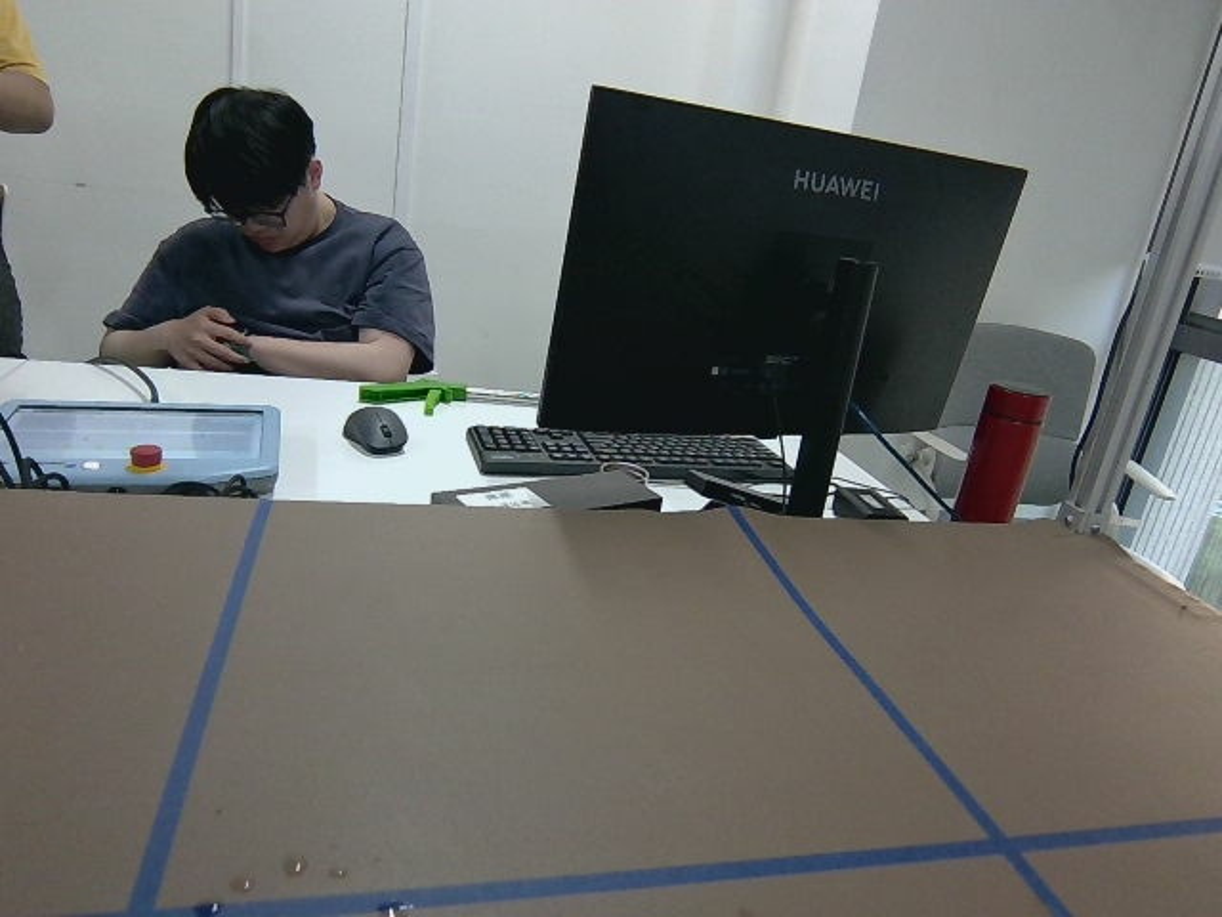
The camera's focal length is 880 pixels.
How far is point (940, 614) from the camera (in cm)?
68.4
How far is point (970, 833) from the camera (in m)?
0.453
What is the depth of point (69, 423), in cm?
96.9
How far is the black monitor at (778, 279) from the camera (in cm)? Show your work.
Real size ~ 31.1 cm
Endpoints: (748, 431), (809, 128)
Size in the image = sqrt((809 - 748)**2 + (431 - 128)**2) = 309 px
Depth = focal length * real size / size in the image = 880 * 31.1 / 309 = 88.6 cm
